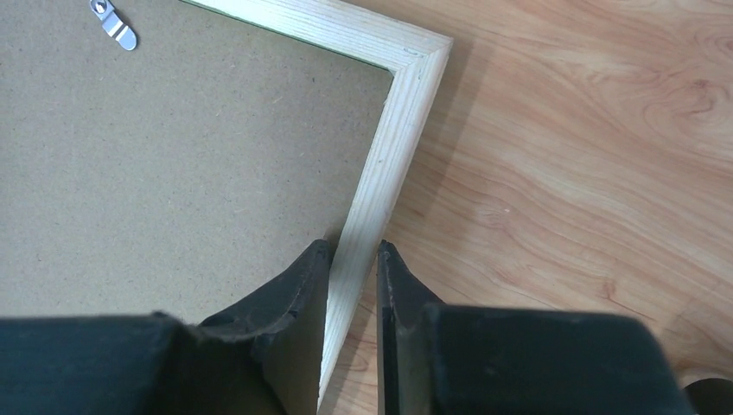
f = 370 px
- Left/right offset of the small metal clip with respect to the end effector (millimeters)? Roughly is fine. Leave out the unit. Positive means left.
= 92
- How far away along the pointing direction is the small metal clip from the gripper fingertips (millimeters)? Roughly is fine. Leave out the unit.
= 64
